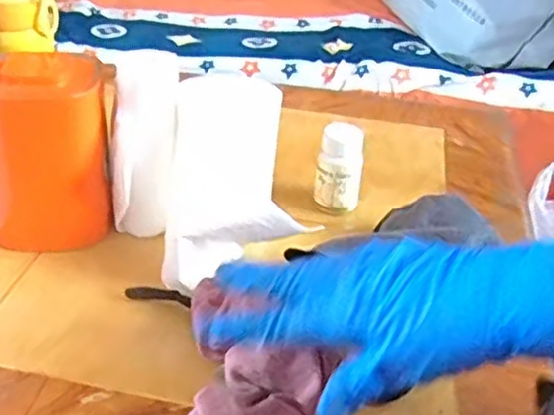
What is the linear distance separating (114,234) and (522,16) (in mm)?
868

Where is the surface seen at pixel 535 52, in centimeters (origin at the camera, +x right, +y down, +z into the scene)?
(44.5, -26.8, 124.0)

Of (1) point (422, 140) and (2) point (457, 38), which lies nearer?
(1) point (422, 140)

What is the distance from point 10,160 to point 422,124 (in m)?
0.491

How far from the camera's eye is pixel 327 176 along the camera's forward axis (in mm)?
663

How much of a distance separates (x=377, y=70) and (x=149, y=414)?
2.982 ft

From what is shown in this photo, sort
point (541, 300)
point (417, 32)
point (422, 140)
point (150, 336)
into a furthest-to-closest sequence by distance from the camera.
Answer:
point (417, 32), point (422, 140), point (150, 336), point (541, 300)

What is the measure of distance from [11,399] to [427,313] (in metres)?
0.282

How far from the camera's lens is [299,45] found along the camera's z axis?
4.395 ft

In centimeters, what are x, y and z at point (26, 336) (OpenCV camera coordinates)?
(-18.4, 9.4, 51.6)

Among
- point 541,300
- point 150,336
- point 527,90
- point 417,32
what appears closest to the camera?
point 541,300

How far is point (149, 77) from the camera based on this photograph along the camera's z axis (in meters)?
0.573

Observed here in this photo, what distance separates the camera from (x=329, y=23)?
142.0cm

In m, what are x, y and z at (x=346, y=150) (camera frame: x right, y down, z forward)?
(0.063, -0.052, 0.647)

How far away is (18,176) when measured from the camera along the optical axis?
581mm

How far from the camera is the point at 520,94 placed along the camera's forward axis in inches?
47.65

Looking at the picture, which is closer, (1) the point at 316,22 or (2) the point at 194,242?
(2) the point at 194,242

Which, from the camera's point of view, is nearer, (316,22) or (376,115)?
(376,115)

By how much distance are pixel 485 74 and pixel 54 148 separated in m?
0.864

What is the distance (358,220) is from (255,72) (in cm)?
65.3

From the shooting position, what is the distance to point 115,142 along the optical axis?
22.92 inches

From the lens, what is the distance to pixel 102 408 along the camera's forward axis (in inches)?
18.40

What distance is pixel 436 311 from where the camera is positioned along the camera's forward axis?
1.217ft
